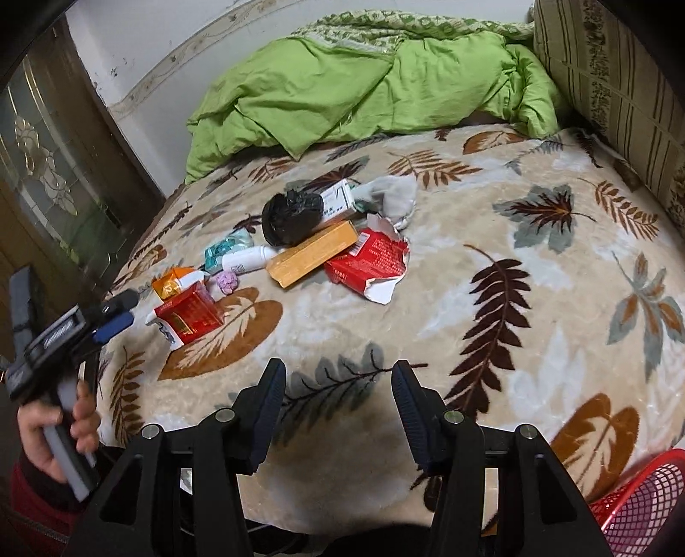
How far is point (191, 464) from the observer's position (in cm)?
6.2

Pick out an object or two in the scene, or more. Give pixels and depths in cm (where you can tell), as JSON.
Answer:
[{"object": "leaf-patterned blanket", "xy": [492, 240], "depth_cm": 24.1}, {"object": "red mesh basket", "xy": [642, 506]}, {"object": "glass-panelled door", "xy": [52, 172]}]

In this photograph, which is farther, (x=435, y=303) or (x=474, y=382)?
(x=435, y=303)

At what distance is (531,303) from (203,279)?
364 mm

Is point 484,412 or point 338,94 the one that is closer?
point 484,412

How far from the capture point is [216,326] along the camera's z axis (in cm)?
28.2

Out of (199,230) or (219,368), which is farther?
(199,230)

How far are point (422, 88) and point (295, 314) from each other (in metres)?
0.556

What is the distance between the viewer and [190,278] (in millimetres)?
299

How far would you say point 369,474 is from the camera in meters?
0.153

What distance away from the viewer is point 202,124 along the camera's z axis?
59.7 cm

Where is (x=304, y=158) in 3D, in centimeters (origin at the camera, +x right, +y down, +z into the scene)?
(-7.4, -30.7, 52.9)

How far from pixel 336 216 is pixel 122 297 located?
25.0 cm

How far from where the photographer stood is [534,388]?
0.468 ft

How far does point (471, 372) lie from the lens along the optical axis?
6.72 inches

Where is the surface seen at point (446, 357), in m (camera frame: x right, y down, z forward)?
(0.083, 0.048, 0.185)

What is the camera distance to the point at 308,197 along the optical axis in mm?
291

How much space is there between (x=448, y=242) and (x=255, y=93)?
57.2 cm
